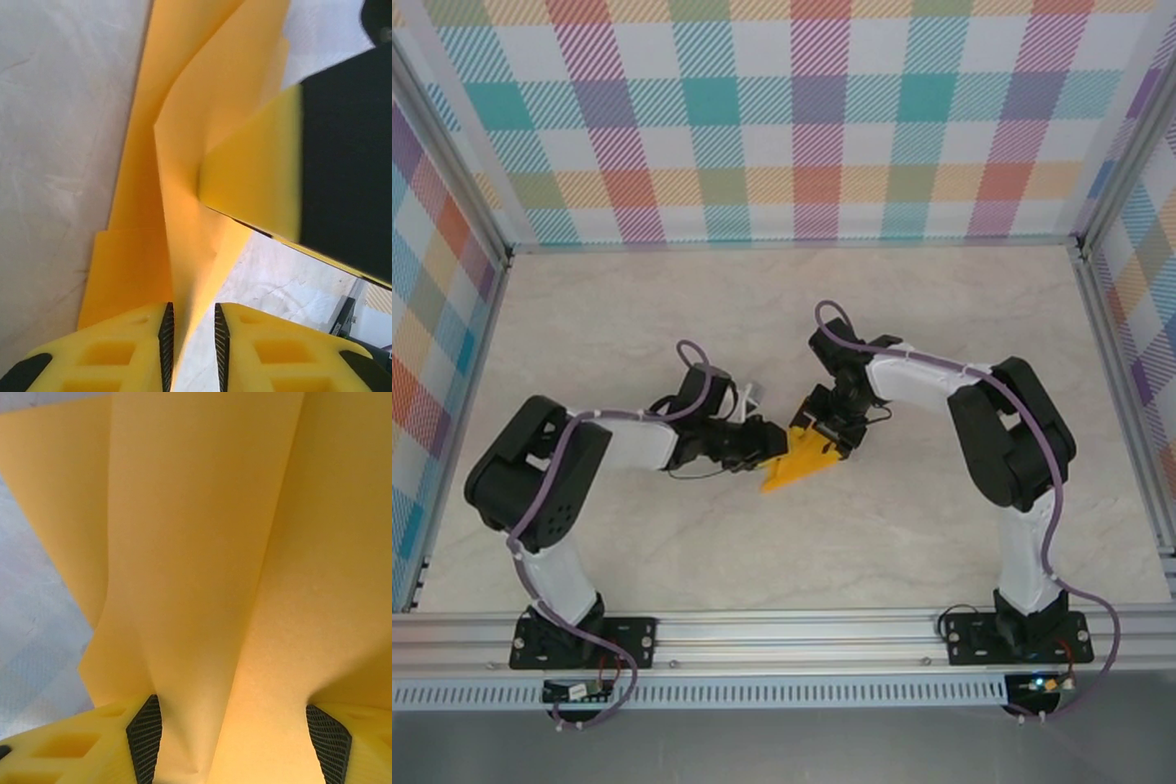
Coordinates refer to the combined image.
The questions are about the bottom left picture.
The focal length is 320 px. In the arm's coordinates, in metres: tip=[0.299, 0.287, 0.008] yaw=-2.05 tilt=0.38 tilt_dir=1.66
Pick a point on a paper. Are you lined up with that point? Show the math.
Paper: at (222, 555)
Spot straight below the gripper: (238, 709)
Gap right in the image ~ -0.003 m
Gap up in the image ~ 0.053 m
Image right, in the arm's axes = (cos(yaw), sin(yaw)) = (cos(-2.05), sin(-2.05)) = (-0.461, -0.887)
Image up, in the arm's axes = (-sin(yaw), cos(yaw)) = (0.887, -0.461)
Move = gap right * image right + gap up * image up = -0.003 * (-0.461, -0.887) + 0.053 * (0.887, -0.461) = (0.048, -0.022) m
Goal = tip + move = (0.299, 0.287) + (0.048, -0.022) = (0.347, 0.265) m
Distance to move = sqrt(0.048**2 + (-0.022)**2) = 0.053 m
Lined up (within 0.02 m)? 0.053 >= 0.02, so no
